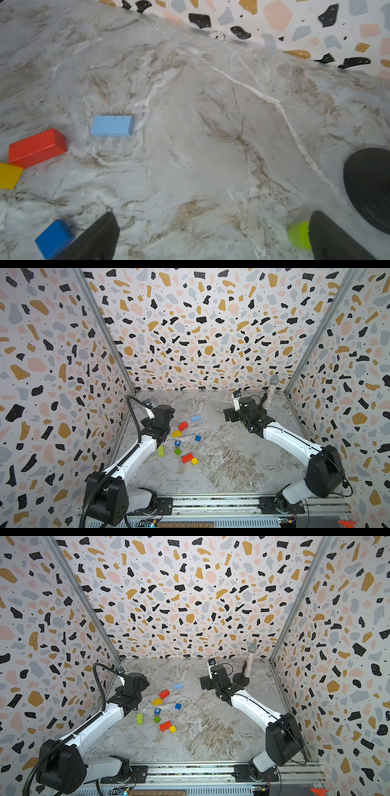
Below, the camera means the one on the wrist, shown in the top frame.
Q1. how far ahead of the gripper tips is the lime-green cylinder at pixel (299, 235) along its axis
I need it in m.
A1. approximately 0.09 metres

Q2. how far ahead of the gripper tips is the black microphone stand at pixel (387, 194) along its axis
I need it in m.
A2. approximately 0.13 metres

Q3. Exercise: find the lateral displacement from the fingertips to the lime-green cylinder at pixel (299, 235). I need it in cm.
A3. 10 centimetres right

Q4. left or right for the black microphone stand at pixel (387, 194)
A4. right

